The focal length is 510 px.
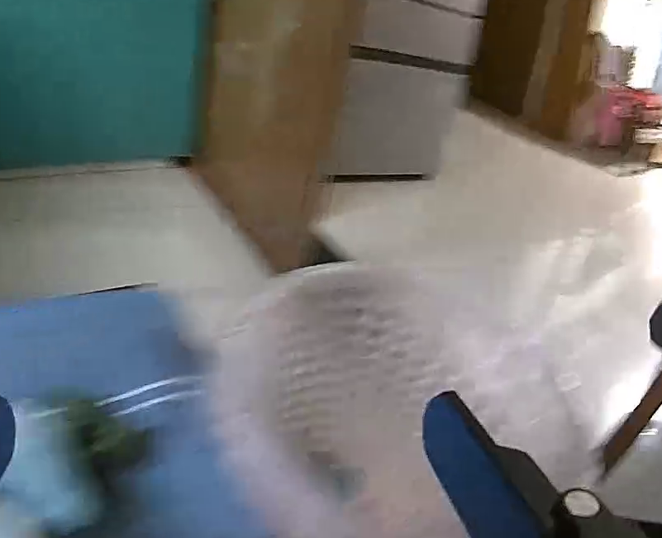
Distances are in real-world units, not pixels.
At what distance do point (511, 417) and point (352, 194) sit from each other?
150.1cm

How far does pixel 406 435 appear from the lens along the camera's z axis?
0.479 meters

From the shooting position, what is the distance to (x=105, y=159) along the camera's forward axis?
4.882 ft

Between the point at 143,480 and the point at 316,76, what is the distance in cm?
93.2

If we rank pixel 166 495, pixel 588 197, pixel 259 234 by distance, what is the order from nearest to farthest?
pixel 166 495 < pixel 259 234 < pixel 588 197

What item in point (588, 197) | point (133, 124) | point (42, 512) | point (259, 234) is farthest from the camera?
point (588, 197)

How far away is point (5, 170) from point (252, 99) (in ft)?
2.620

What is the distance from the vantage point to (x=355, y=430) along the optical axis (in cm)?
49.1

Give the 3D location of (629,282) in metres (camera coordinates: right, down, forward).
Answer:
(1.271, 0.062, 1.874)

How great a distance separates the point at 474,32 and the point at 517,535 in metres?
2.084

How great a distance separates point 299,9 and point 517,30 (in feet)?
11.449

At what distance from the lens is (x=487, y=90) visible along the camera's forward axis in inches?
161.34

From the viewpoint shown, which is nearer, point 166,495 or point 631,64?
point 166,495

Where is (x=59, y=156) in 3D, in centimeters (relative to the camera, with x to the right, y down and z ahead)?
(-83.3, -35.4, 138.9)

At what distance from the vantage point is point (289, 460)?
0.245m

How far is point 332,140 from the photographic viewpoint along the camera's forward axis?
1.041 meters

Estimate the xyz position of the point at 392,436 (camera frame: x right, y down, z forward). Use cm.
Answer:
(6.6, 16.3, 48.0)

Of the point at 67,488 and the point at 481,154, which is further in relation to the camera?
the point at 481,154

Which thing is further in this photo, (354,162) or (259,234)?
(354,162)

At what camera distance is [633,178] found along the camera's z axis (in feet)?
11.526

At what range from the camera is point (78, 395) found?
29.9cm

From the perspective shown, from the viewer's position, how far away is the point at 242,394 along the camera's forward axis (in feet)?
0.902

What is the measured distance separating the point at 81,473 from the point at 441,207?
183.8 centimetres
